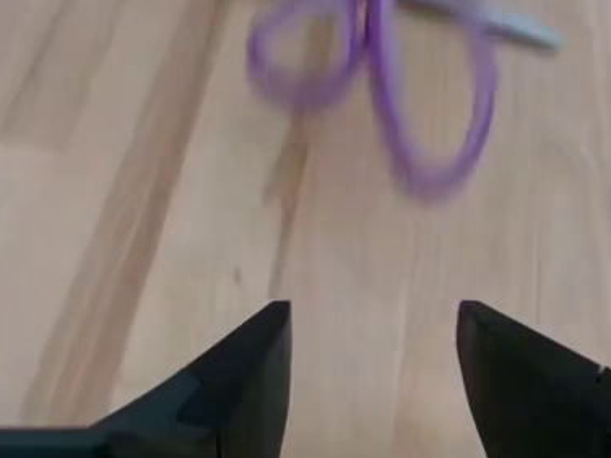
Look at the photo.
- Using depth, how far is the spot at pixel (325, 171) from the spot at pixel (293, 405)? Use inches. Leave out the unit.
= 3.5
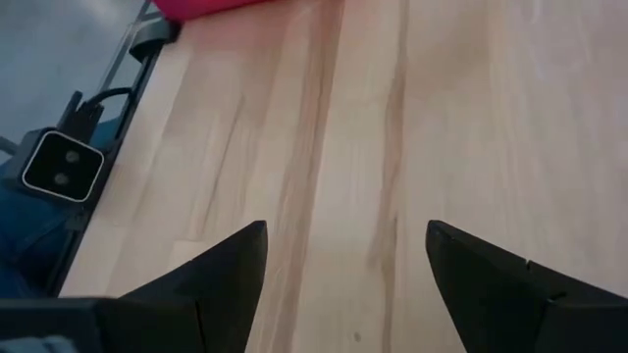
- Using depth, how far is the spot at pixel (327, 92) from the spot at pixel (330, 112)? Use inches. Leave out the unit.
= 0.7
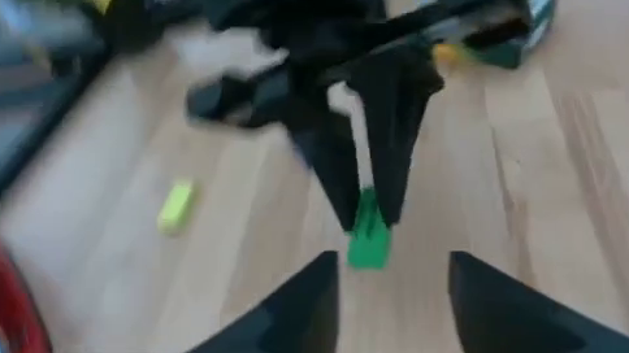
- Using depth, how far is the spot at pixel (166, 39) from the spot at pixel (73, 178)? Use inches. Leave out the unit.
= 10.3
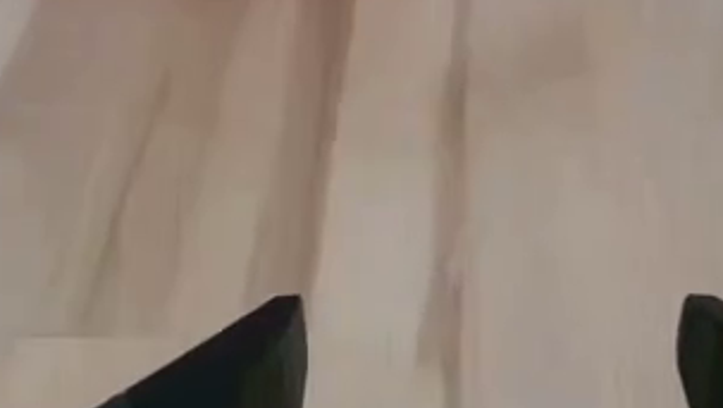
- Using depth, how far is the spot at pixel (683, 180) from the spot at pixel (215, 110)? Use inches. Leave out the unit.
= 6.8
